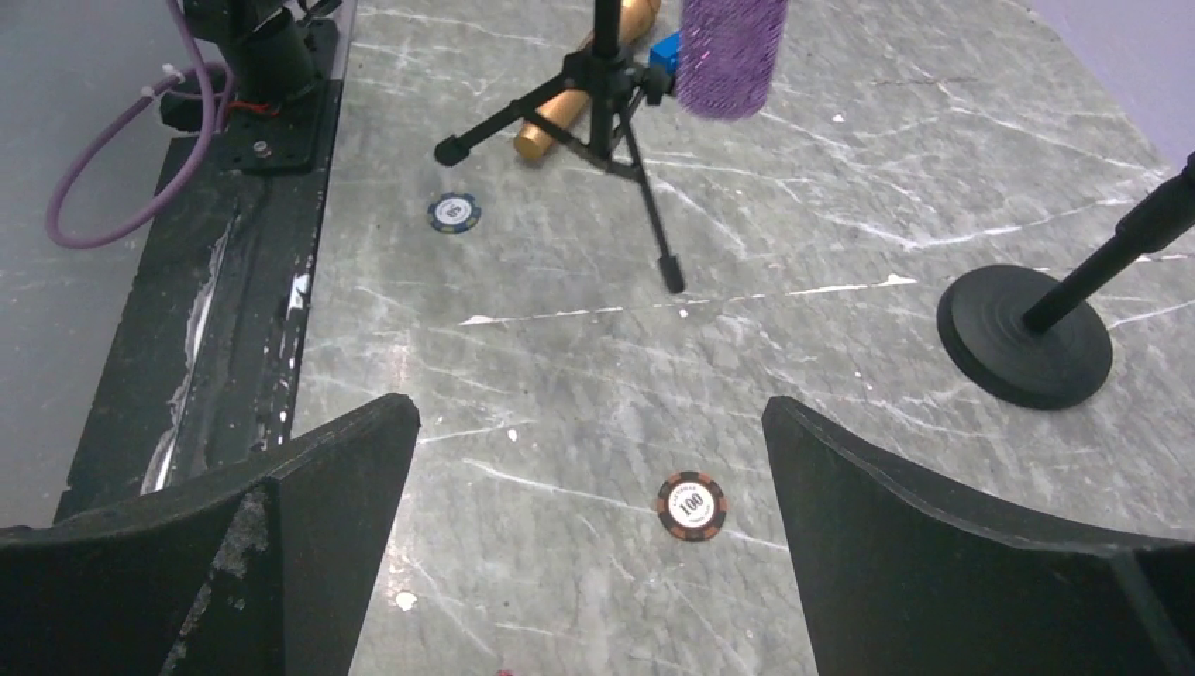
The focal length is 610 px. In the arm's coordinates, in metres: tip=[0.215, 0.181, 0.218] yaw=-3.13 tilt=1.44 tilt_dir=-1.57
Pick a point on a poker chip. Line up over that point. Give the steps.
Poker chip: pixel (691, 500)
Where the gripper would land: (585, 581)
Error right in the picture ≈ 0.060 m
Error up in the picture ≈ 0.044 m
Picture right, in the arm's axes = (cos(yaw), sin(yaw)) = (cos(-3.13), sin(-3.13)) = (-1.000, -0.012)
Picture up, in the arm's axes = (-sin(yaw), cos(yaw)) = (0.012, -1.000)
Move = error right · picture right + error up · picture up = 0.060 · (-1.000, -0.012) + 0.044 · (0.012, -1.000) = (-0.059, -0.045) m
New position = tip + move = (0.215, 0.181) + (-0.059, -0.045) = (0.156, 0.136) m
Length of the move = √((-0.059)² + (-0.045)²) = 0.074 m
Lined up already (within 0.02 m)? 0.074 ≥ 0.02, so no
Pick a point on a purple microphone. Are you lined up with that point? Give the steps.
Purple microphone: pixel (732, 28)
Where the gripper would land: (585, 581)
Error right in the picture ≈ 0.048 m
Error up in the picture ≈ 0.139 m
Picture right, in the arm's axes = (cos(yaw), sin(yaw)) = (cos(-3.13), sin(-3.13)) = (-1.000, -0.012)
Picture up, in the arm's axes = (-sin(yaw), cos(yaw)) = (0.012, -1.000)
Move = error right · picture right + error up · picture up = 0.048 · (-1.000, -0.012) + 0.139 · (0.012, -1.000) = (-0.046, -0.140) m
New position = tip + move = (0.215, 0.181) + (-0.046, -0.140) = (0.169, 0.041) m
Length of the move = √((-0.046)² + (-0.140)²) = 0.147 m
Lined up (within 0.02 m)? 0.147 ≥ 0.02, so no
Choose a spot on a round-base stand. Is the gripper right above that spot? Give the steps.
Round-base stand: pixel (1043, 372)
Where the gripper would land: (585, 581)
Error right in the picture ≈ 0.290 m
Error up in the picture ≈ 0.125 m
Picture right, in the arm's axes = (cos(yaw), sin(yaw)) = (cos(-3.13), sin(-3.13)) = (-1.000, -0.012)
Picture up, in the arm's axes = (-sin(yaw), cos(yaw)) = (0.012, -1.000)
Move = error right · picture right + error up · picture up = 0.290 · (-1.000, -0.012) + 0.125 · (0.012, -1.000) = (-0.288, -0.128) m
New position = tip + move = (0.215, 0.181) + (-0.288, -0.128) = (-0.073, 0.053) m
Length of the move = √((-0.288)² + (-0.128)²) = 0.315 m
Lined up (within 0.02 m)? 0.315 ≥ 0.02, so no
